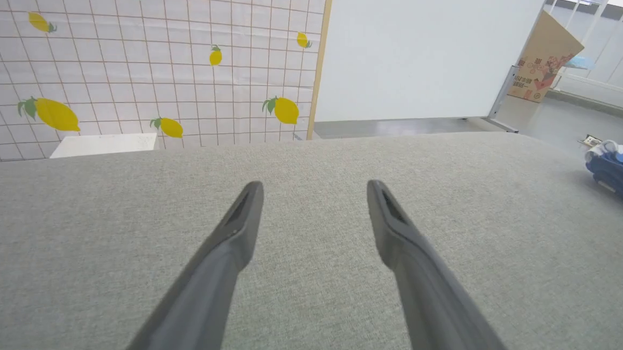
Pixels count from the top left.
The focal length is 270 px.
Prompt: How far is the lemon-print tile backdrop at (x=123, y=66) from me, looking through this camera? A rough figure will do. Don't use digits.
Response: Five hundred ninety-seven millimetres.

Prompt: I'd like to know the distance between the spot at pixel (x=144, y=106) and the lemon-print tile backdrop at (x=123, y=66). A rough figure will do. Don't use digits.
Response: One hundred three millimetres.

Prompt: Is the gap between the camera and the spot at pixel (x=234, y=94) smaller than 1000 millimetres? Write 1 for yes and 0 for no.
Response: 1

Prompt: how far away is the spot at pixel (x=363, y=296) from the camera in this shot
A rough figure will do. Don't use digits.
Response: One hundred sixty-three millimetres.

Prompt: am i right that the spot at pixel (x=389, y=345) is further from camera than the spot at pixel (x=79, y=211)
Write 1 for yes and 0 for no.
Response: 0

